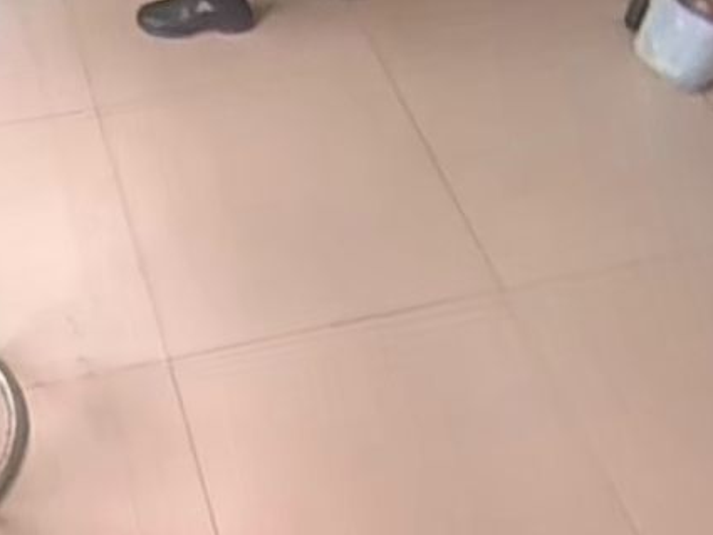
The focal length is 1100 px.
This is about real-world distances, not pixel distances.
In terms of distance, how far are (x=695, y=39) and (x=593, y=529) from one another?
1.198 metres

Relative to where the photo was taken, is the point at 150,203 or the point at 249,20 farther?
the point at 249,20

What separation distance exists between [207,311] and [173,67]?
0.664 m

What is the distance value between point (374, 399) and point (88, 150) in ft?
2.138

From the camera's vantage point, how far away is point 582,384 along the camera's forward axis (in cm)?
185.1

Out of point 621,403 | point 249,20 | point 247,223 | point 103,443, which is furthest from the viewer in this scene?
point 249,20

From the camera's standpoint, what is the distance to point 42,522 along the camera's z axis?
1.535m

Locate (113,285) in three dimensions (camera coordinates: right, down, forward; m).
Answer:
(-0.401, 0.032, 1.790)

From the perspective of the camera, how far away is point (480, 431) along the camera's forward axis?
1.733 metres

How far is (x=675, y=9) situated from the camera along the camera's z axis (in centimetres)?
239.4

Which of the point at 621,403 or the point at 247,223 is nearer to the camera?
the point at 621,403

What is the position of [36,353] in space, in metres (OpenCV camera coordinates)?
(-0.502, 0.137, 1.691)

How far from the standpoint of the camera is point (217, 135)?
219.6 centimetres

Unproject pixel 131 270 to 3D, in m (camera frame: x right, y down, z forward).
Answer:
(-0.375, 0.007, 1.817)

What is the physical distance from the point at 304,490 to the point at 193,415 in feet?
0.651

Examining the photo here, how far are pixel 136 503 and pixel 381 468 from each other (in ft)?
1.208

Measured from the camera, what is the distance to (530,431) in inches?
69.59

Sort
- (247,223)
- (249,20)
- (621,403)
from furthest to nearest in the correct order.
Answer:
(249,20), (247,223), (621,403)

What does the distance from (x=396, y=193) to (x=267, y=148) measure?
28.4 centimetres

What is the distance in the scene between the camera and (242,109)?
222.6cm

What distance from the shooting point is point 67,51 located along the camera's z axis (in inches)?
85.35

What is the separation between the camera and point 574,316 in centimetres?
190.9

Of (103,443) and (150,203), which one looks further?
(150,203)
